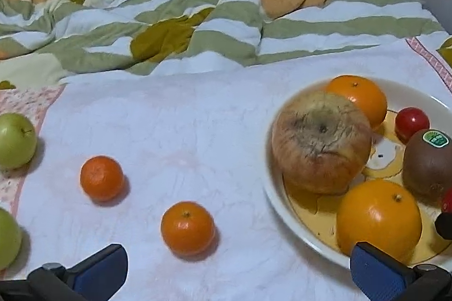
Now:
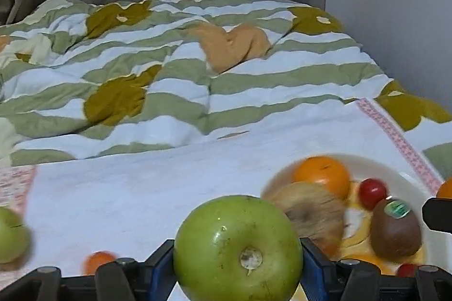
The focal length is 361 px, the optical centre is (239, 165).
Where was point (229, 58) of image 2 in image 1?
[284, 4]
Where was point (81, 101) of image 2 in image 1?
[129, 39]
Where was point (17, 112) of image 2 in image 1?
[65, 49]
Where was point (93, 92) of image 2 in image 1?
[142, 31]
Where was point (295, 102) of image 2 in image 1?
[348, 48]
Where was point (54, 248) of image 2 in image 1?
[60, 157]
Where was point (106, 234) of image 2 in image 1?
[115, 144]
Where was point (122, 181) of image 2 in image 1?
[143, 96]
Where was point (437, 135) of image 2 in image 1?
out of view
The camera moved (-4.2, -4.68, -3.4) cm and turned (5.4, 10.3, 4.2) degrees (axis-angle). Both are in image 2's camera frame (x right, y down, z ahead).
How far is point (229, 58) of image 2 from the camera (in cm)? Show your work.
In image 1: (284, 4)
Lens distortion: too large to triangulate
Estimated depth ~ 89.9 cm
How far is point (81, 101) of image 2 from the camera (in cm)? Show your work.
In image 1: (129, 39)
Lens distortion: too large to triangulate
Estimated depth ~ 74.4 cm
